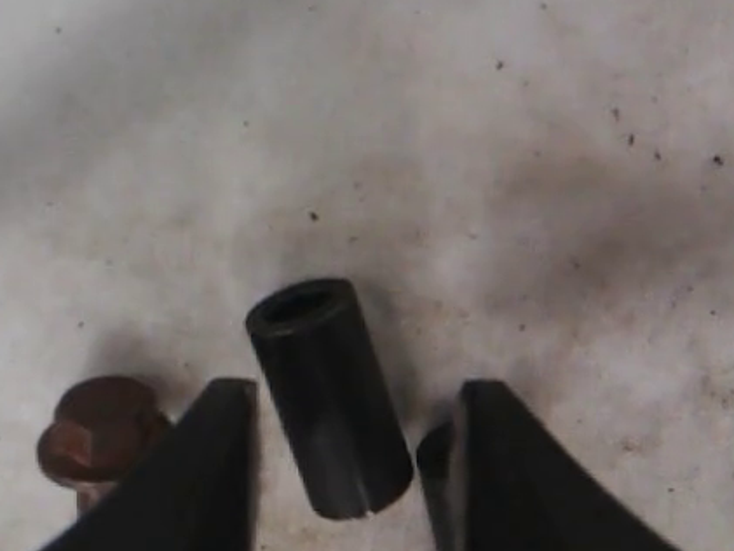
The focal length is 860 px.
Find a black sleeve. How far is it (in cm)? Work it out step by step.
Pixel: (328, 396)
Opposite edges: (292, 285), (371, 514)
Size in the image = √((371 - 292)² + (514 - 285)²) = 242 px
True size ≈ 3.7 cm
Depth = focal length · true size / size in the image = 860 · 3.7 / 242 = 13.1 cm
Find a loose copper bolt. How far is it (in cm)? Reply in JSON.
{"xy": [100, 435], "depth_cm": 12.8}
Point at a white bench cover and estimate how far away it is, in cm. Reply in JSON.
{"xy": [569, 74], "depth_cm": 13.5}
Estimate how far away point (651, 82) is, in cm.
13.6
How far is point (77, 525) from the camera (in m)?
0.08
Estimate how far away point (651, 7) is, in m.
0.13
